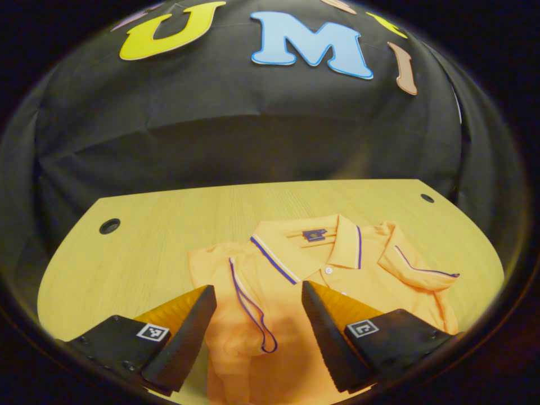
lens-to-pixel 362,323 distance - 6.3 cm
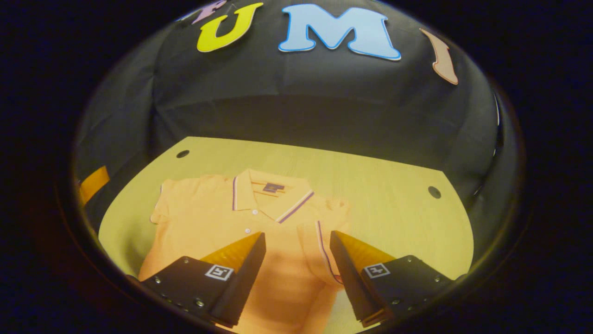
lens-to-pixel 322,162 distance - 39.7 cm
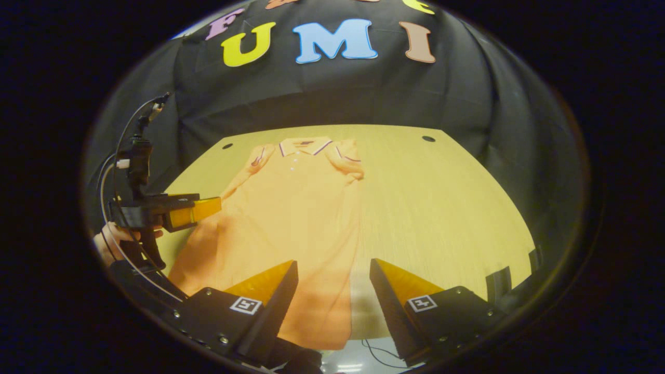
lens-to-pixel 199,212 distance - 18.2 cm
